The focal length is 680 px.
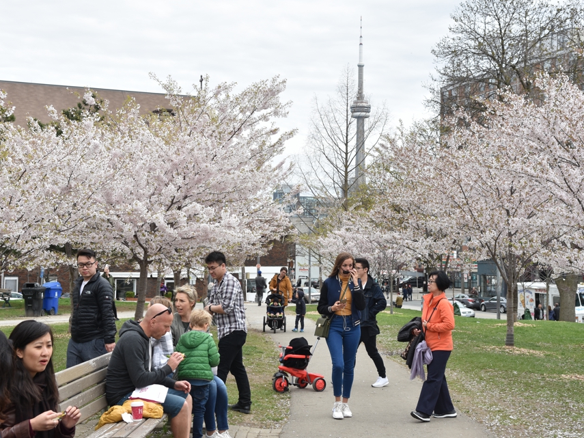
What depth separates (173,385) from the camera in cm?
601

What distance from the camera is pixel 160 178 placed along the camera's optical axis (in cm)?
1413

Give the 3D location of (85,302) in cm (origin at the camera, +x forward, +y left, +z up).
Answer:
(735, 224, -90)

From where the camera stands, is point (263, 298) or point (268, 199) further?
point (263, 298)

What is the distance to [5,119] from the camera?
877 inches

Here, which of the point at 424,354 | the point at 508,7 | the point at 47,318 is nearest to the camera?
the point at 424,354

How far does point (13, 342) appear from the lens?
13.0 feet

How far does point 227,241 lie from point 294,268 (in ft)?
171

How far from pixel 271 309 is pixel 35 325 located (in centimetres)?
1496

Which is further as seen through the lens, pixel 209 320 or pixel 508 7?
pixel 508 7

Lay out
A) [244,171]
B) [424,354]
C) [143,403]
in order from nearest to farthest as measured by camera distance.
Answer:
[143,403] → [424,354] → [244,171]

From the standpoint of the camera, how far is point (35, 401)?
3.90m

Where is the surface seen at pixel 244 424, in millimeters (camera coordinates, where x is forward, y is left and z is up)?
(7456, 526, -2260)

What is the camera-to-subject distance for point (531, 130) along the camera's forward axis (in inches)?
511

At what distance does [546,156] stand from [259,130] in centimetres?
842

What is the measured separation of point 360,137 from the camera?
38.4m

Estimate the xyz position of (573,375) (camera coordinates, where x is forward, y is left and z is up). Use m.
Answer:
(11.20, -4.65, -2.58)

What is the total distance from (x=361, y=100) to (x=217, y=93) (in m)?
36.3

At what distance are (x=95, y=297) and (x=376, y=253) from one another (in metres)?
27.5

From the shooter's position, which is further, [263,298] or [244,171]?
[263,298]

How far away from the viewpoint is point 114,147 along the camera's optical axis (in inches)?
608

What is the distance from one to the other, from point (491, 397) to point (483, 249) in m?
9.08

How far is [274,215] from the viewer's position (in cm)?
2092
